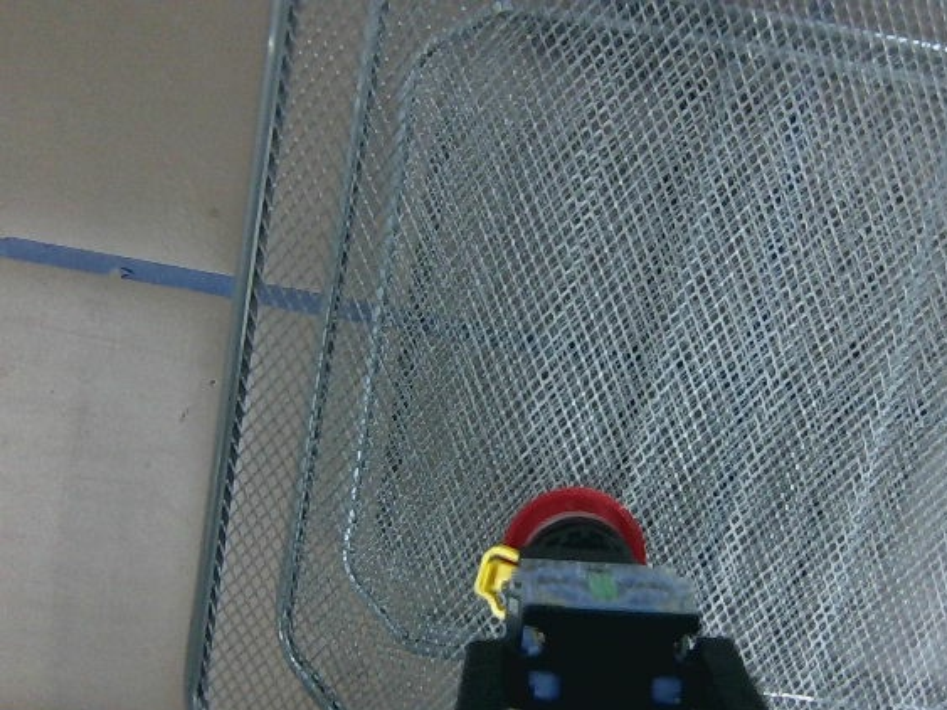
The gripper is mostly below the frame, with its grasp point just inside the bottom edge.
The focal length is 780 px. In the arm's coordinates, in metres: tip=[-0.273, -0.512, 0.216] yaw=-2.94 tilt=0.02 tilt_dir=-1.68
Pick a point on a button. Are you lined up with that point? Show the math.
Button: pixel (576, 525)
Going straight down, the gripper lands at: (599, 685)
Error right in the image ≈ -0.003 m
Error up in the image ≈ 0.024 m
Image right, in the arm's axes = (cos(yaw), sin(yaw)) = (cos(-2.94), sin(-2.94)) = (-0.980, -0.200)
Image up, in the arm's axes = (-sin(yaw), cos(yaw)) = (0.200, -0.980)
Move = error right * image right + error up * image up = -0.003 * (-0.980, -0.200) + 0.024 * (0.200, -0.980) = (0.008, -0.023) m
Target = tip + move = (-0.273, -0.512) + (0.008, -0.023) = (-0.265, -0.535) m
Length of the move = sqrt(0.008^2 + (-0.023)^2) = 0.024 m
Lined up (within 0.02 m)? 0.024 >= 0.02, so no
